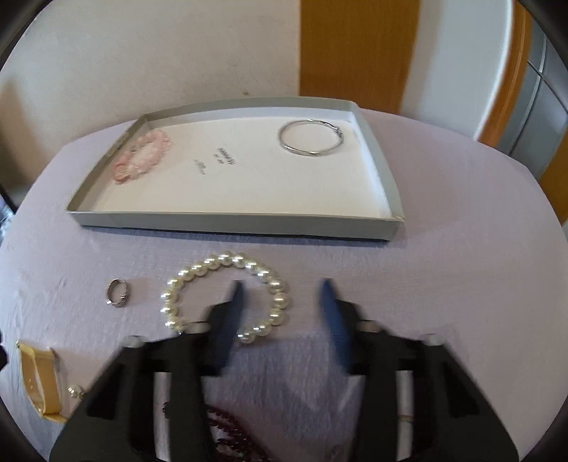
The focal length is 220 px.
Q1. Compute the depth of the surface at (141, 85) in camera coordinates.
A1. 265mm

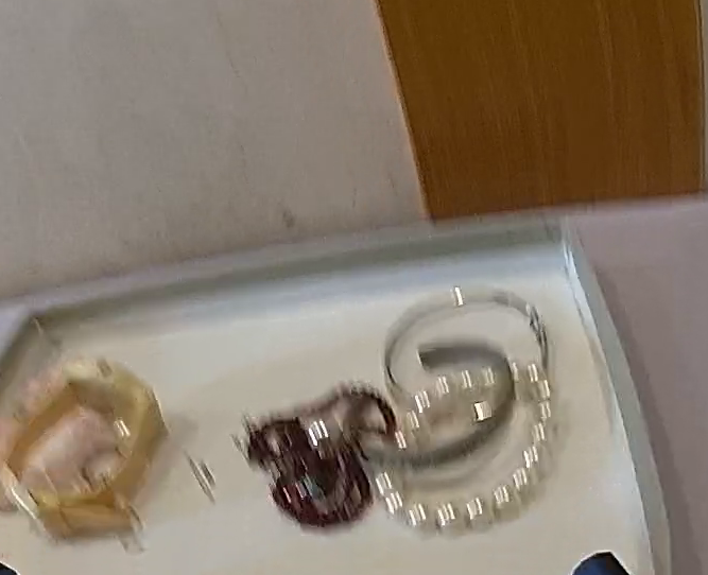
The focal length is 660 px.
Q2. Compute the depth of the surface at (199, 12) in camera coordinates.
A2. 320mm

